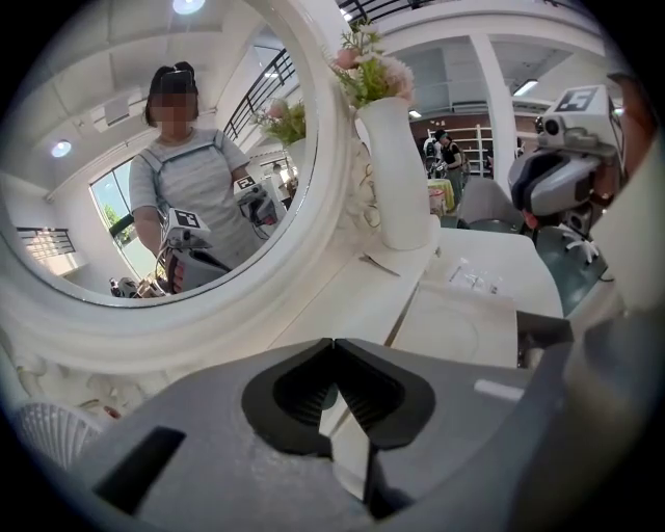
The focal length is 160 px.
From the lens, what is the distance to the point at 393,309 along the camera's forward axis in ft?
0.61

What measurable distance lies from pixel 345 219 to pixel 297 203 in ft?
0.29

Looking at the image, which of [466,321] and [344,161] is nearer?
[466,321]

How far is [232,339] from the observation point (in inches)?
5.31

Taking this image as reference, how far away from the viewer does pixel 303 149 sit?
262 millimetres

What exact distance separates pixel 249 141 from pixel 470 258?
4850 millimetres

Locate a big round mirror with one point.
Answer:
(312, 259)

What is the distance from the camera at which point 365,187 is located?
10.73 inches

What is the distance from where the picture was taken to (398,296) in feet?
0.65

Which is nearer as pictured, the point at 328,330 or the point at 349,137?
the point at 328,330

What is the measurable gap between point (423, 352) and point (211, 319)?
0.22 meters

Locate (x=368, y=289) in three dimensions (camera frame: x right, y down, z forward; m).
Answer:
(0.053, 0.040, 0.224)

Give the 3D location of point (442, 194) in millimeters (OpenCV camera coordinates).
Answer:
(283, -173, 338)

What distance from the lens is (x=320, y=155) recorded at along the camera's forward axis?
8.38 inches

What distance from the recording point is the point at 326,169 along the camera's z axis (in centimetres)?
20.7

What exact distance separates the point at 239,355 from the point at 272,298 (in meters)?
0.08

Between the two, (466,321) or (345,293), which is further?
(345,293)

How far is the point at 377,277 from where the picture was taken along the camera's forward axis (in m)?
0.24
